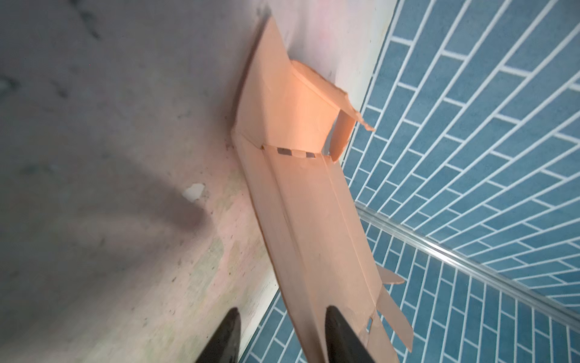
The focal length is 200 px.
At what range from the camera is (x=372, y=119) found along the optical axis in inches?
18.90

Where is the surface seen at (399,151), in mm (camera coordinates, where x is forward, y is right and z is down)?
(500, 290, -107)

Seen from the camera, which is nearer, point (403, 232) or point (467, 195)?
point (467, 195)

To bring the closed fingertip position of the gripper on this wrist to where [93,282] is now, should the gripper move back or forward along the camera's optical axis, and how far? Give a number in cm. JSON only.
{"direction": "back", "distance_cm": 2.6}

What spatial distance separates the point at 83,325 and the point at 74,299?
0.047 feet

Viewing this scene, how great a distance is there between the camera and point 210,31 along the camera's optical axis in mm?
67

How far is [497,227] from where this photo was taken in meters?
0.514

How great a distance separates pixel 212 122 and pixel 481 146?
20.66 inches

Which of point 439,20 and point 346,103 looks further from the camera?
point 439,20

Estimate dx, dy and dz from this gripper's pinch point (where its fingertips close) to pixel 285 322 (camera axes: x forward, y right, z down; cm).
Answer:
(51.1, 1.2, 29.1)

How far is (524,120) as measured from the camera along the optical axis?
33.4 centimetres

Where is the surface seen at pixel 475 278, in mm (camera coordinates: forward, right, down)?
(660, 630, 241)

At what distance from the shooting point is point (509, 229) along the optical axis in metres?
0.500

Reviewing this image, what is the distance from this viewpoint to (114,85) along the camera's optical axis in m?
0.051

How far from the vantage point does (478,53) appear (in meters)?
0.308

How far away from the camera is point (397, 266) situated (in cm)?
67.6

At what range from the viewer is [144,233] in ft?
0.257

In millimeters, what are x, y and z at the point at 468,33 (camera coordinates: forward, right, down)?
(300, 273, -226)

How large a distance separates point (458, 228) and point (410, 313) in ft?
0.897

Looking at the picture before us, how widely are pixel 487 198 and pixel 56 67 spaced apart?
672 millimetres

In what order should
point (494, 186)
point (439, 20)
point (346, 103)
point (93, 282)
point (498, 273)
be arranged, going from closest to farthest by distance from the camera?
point (93, 282) → point (346, 103) → point (439, 20) → point (494, 186) → point (498, 273)

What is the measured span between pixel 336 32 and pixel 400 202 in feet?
1.941

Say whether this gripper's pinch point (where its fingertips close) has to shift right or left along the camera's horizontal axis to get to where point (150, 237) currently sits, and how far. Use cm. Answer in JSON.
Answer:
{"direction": "left", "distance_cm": 5.2}

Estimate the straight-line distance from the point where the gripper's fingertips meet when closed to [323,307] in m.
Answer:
0.043

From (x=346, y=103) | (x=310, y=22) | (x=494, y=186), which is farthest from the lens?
(x=494, y=186)

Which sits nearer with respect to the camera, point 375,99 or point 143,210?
point 143,210
